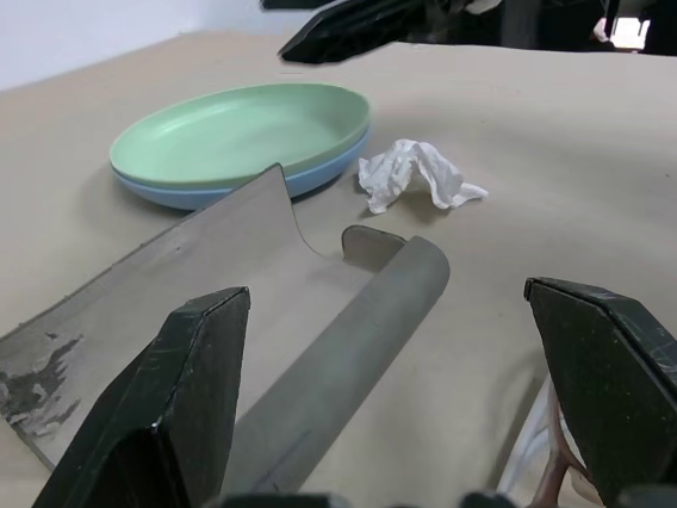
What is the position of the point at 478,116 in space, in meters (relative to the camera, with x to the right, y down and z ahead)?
(0.119, -0.117, 0.397)

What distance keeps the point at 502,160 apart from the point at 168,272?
0.240 m

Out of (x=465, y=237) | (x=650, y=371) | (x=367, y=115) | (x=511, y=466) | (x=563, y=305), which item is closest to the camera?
(x=650, y=371)

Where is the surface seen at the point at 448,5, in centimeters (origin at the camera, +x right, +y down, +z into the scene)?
(5.4, -12.2, 22.8)

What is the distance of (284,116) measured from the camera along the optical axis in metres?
0.413

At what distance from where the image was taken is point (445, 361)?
0.194 meters

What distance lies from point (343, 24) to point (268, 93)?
233mm

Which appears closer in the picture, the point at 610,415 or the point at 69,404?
the point at 610,415

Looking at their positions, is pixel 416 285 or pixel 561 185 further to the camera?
pixel 561 185

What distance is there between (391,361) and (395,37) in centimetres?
16.0

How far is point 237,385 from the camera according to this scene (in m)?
0.094

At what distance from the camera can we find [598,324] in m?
0.076

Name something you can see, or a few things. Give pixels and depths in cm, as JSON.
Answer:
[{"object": "light blue plate", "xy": [312, 178], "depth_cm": 29.8}]

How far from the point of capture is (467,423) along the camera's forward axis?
17.1 cm

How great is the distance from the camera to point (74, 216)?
0.304 meters

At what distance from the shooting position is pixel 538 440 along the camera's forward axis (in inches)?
6.44

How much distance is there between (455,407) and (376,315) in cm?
4.5

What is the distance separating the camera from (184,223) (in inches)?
7.72
